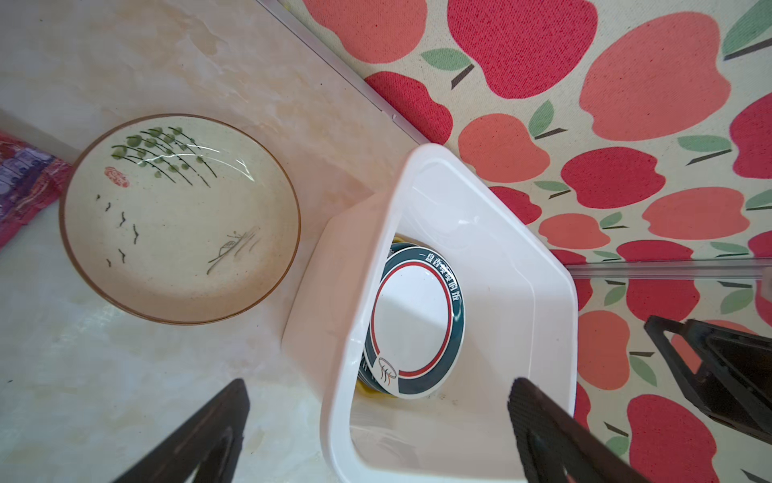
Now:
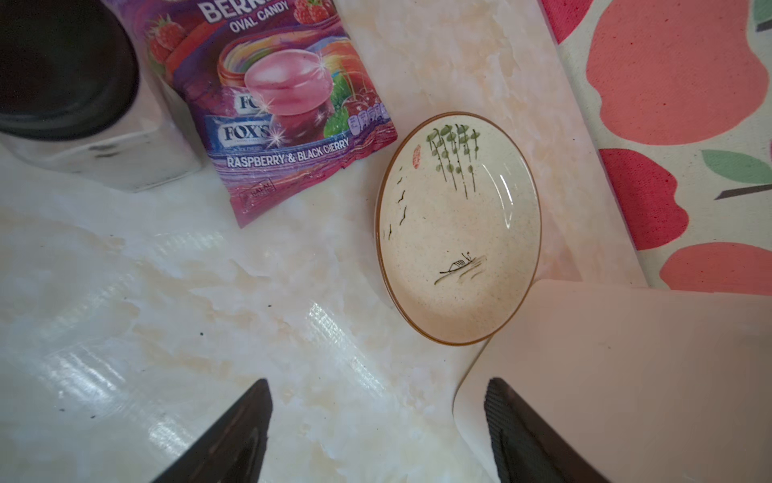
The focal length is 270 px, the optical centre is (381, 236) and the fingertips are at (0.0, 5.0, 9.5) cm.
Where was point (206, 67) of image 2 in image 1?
out of view
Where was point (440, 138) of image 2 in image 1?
[136, 149]
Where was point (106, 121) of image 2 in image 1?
out of view
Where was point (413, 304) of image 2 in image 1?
[183, 305]
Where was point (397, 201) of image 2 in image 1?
[119, 225]
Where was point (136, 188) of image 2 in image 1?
out of view
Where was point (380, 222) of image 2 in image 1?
[86, 260]
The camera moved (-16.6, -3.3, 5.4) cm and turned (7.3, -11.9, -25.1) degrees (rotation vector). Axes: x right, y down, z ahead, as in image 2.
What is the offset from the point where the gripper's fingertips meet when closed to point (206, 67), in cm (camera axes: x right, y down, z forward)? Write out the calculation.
Same point in image 1: out of view, so can't triangulate
Depth ≈ 13.9 cm
Right of the camera ≈ -9.0 cm
Down from the camera ≈ -8.2 cm
Offset = (right, down, depth) - fingertips = (-9.0, -8.2, 13.9) - (0.0, 5.0, 9.5) = (-9.0, -13.2, 4.4) cm
Would the fingertips close on that exact spot? no
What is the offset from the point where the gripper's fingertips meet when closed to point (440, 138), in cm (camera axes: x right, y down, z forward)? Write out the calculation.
Same point in image 1: (136, 149)
Lens distortion: small
With the camera's turn undone = (136, 149) rotated by (-7.3, 11.9, 25.1) degrees = (270, 125)
Disparity in x = 270 - 440 = -170 px
Pixels from centre = 270 - 381 = -111 px
Depth = (focal length * move right - pixels from centre * move ahead) / disparity = (270 * (-16.6) - (-111) * 5.4) / (-170) = (-4482 - (-599.4)) / (-170) = -3882.6 / (-170) = 22.8 cm
Right of the camera ≈ 5.0 cm
Down from the camera ≈ -7.8 cm
Offset = (right, down, depth) - fingertips = (5.0, -7.8, 22.8) - (0.0, 5.0, 9.5) = (5.0, -12.8, 13.3) cm
Would the fingertips close on that exact spot? no
